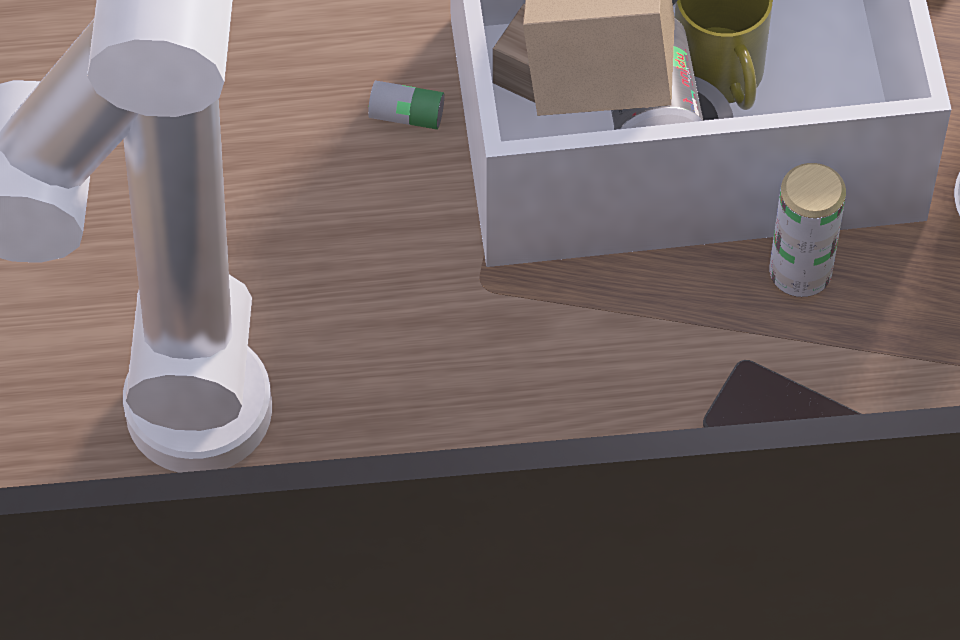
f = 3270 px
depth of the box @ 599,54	2.63 m
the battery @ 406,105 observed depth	2.82 m
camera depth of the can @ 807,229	2.66 m
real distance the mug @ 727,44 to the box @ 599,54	0.19 m
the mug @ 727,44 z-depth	2.78 m
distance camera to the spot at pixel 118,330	2.74 m
